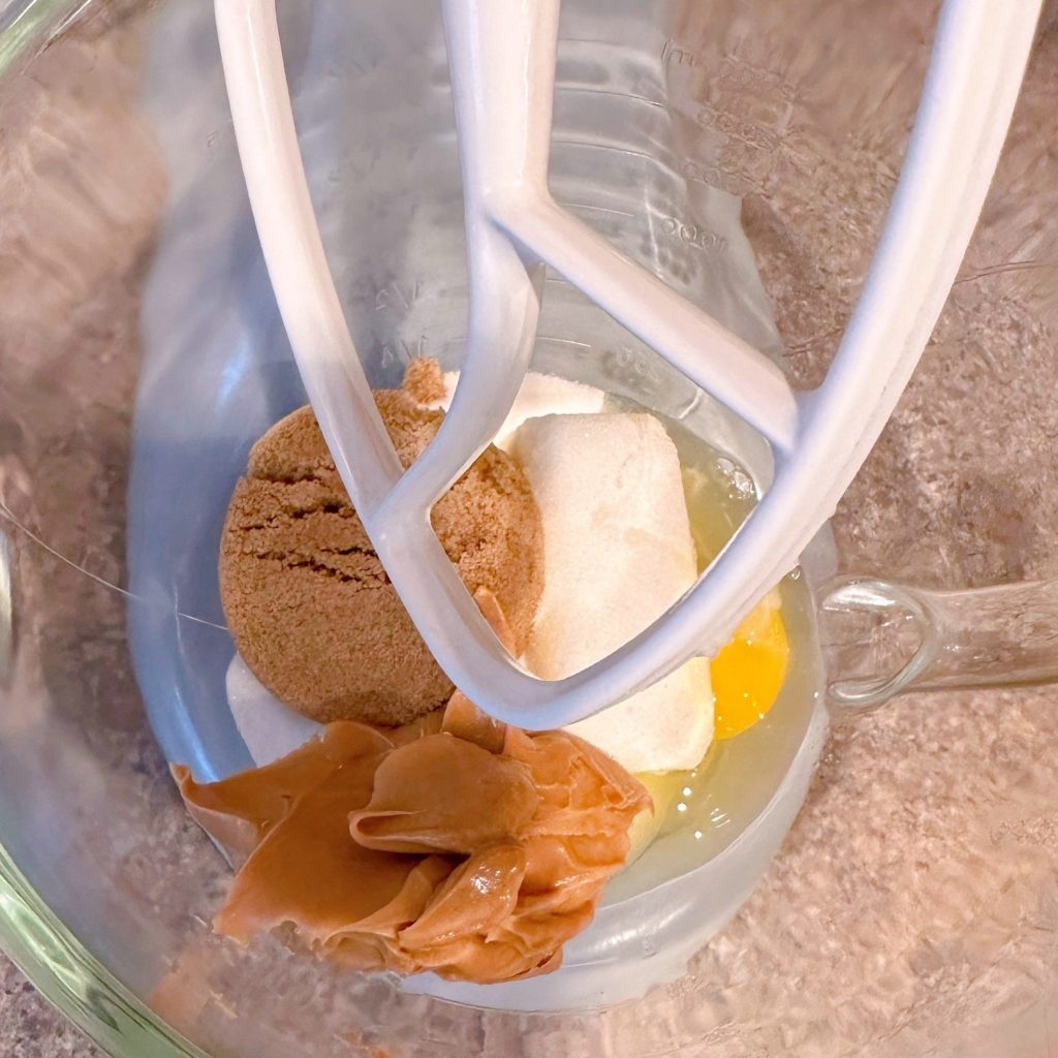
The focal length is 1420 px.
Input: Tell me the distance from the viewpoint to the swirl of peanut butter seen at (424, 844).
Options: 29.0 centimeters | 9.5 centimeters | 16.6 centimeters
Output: 29.0 centimeters
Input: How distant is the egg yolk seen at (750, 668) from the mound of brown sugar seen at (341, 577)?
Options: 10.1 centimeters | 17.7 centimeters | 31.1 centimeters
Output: 10.1 centimeters
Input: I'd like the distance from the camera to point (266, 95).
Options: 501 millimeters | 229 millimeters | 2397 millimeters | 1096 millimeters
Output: 229 millimeters
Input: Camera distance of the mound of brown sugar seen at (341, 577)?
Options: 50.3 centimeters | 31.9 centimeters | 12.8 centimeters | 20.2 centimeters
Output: 31.9 centimeters
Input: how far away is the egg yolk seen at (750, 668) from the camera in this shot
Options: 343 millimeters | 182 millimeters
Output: 343 millimeters
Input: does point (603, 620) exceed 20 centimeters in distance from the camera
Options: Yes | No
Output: Yes
